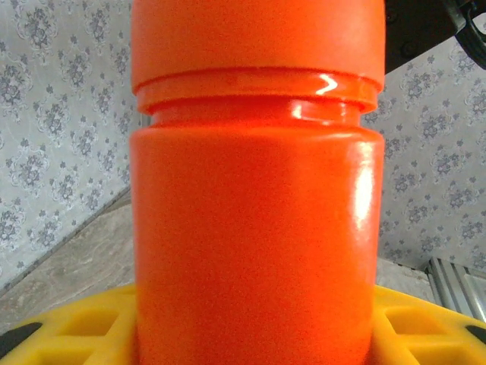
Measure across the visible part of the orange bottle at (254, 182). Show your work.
Physical span ≈ 4.7 cm
Opposite edges: (131, 182), (380, 182)
Span in the image = 380 - 131 = 249 px
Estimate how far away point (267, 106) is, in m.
0.049
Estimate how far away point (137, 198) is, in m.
0.056
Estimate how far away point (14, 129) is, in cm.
40.7
